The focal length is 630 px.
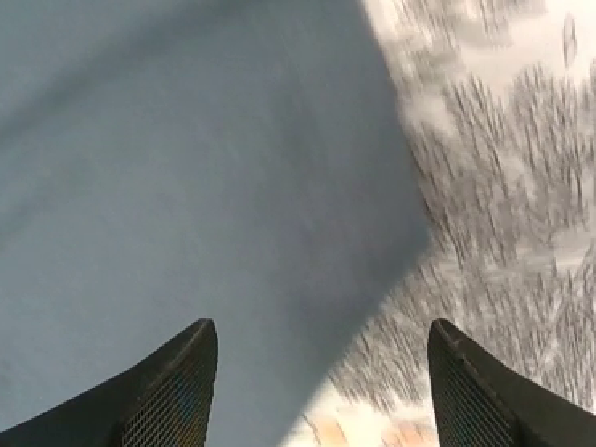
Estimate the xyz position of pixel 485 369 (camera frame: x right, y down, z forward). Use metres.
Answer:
(0.033, 0.025, 0.107)

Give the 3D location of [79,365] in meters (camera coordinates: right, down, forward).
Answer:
(-0.085, 0.056, 0.248)

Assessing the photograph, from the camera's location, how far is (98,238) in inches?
8.42

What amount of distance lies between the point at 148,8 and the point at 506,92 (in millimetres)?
95

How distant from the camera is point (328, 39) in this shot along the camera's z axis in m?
0.159

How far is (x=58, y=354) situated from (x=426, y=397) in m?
0.143

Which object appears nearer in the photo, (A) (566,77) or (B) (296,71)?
(A) (566,77)

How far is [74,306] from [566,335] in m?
0.168

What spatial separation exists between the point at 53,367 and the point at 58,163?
93mm

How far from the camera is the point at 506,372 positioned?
0.350 feet

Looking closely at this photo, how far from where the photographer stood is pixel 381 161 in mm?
170

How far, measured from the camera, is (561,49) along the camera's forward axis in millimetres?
143

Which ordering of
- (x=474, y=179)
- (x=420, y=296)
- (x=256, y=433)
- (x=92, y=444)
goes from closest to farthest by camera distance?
1. (x=92, y=444)
2. (x=474, y=179)
3. (x=420, y=296)
4. (x=256, y=433)

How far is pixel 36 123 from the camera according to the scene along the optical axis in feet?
0.654

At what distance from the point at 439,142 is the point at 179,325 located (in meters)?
0.113

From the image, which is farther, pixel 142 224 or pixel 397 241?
pixel 142 224

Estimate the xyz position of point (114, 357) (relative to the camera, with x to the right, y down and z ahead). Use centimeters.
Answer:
(-6.9, 5.1, 24.0)

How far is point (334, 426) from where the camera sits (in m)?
0.223

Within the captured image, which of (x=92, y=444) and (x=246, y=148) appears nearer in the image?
(x=92, y=444)

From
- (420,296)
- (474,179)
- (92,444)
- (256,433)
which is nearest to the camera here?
(92,444)

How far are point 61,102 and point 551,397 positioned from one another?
160mm

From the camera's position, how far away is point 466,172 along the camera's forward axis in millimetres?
164

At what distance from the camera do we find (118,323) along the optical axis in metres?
0.230
